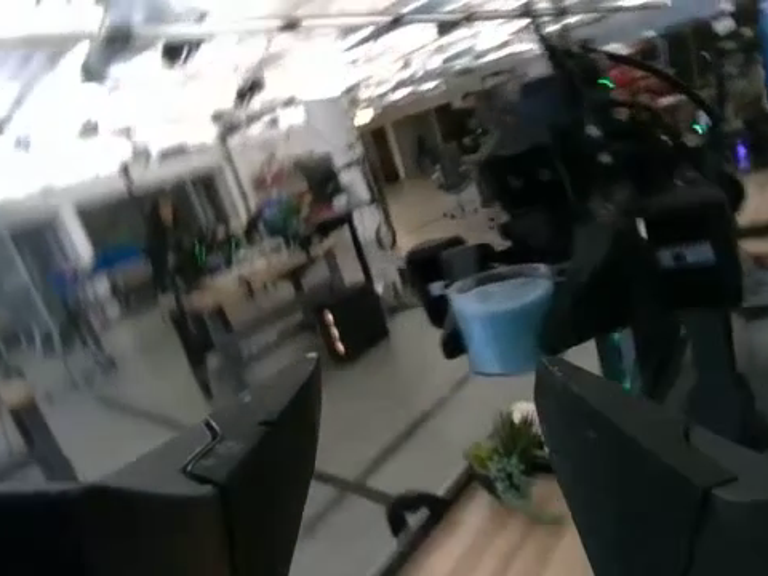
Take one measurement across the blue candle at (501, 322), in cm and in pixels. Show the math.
Actual size: about 4.2 cm
Edges: (461, 331), (544, 314)
Size in the image = sqrt((544 - 461)^2 + (331 - 314)^2) = 85 px
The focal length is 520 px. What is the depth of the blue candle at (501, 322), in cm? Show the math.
Depth = focal length * actual size / size in the image = 520 * 4.2 / 85 = 25.7 cm
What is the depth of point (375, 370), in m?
3.635
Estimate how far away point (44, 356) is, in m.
3.677
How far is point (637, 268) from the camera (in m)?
0.257
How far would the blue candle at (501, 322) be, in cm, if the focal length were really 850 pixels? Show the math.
Depth = focal length * actual size / size in the image = 850 * 4.2 / 85 = 42.0 cm
